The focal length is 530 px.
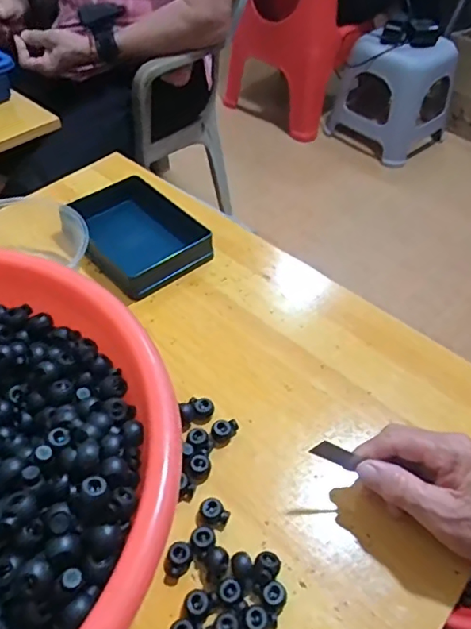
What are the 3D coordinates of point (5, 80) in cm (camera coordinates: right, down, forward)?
(-34.2, -34.6, 77.9)

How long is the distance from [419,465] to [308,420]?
0.355ft

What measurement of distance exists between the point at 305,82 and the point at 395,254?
66.2 centimetres

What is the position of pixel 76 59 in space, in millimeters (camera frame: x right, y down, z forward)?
(-276, -441, 911)

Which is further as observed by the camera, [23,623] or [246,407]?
[246,407]

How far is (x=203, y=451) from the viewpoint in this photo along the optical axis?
0.42 meters

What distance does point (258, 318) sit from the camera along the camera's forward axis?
52.6cm

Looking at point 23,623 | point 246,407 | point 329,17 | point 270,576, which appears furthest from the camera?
point 329,17

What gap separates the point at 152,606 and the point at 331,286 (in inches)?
13.25

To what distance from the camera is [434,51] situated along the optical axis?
148.3cm

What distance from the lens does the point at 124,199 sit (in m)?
0.63

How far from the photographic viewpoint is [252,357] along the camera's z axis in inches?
19.38

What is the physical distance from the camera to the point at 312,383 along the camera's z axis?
477 mm

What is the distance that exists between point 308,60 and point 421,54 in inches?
12.89

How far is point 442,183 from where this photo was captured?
1.62 metres

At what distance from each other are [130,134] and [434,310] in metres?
0.79

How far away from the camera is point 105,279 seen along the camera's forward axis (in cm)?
55.5

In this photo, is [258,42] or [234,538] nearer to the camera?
[234,538]

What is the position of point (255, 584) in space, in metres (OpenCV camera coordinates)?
(0.013, 0.180, 0.353)

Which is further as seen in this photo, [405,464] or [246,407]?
[246,407]

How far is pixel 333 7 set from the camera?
1489 mm

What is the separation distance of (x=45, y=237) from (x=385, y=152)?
132.7 centimetres

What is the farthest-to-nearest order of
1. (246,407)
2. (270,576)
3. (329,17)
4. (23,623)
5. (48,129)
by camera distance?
(329,17), (48,129), (246,407), (270,576), (23,623)
